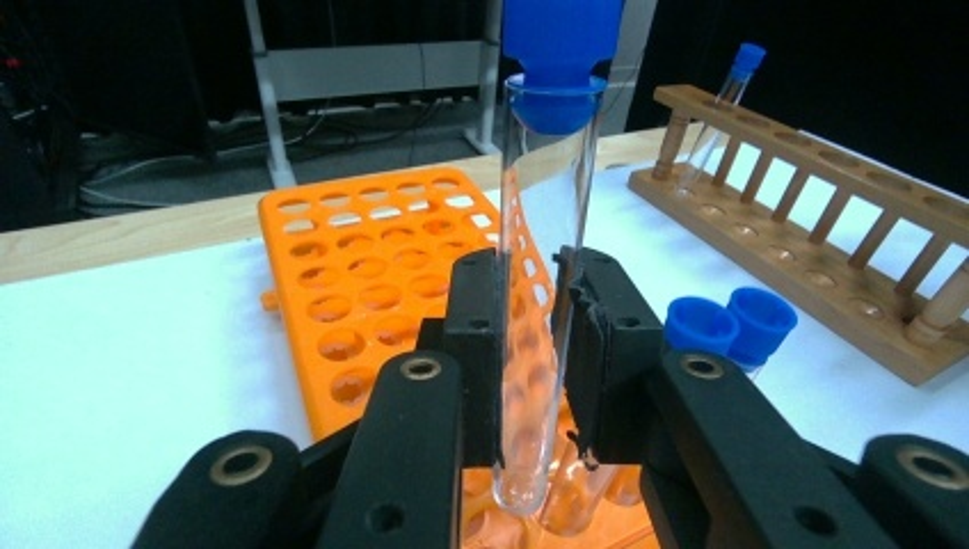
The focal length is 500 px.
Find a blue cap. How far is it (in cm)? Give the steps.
Position in the image: (764, 314)
Endpoints: (728, 306), (778, 346)
Size in pixels = √((778 − 728)² + (346 − 306)²) = 64 px
Real size ≈ 1.5 cm
Distance from the camera = focal length × real size ÷ size in pixels = 500 × 1.5 ÷ 64 = 11.7 cm
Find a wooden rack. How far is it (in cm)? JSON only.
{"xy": [906, 328], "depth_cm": 28.0}
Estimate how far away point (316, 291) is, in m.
0.22
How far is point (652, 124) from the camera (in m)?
1.53
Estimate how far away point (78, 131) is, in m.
1.60
